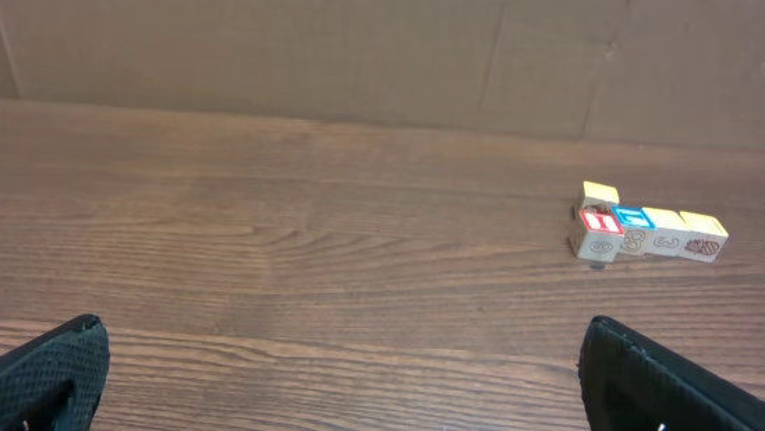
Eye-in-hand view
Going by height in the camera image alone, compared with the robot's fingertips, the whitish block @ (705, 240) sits higher.
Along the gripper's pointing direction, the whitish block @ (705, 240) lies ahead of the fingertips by 25.6 centimetres.
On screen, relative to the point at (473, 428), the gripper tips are higher.
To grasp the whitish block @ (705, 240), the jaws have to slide right.
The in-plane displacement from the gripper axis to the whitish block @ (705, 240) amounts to 31.9 centimetres right and 14.5 centimetres down.
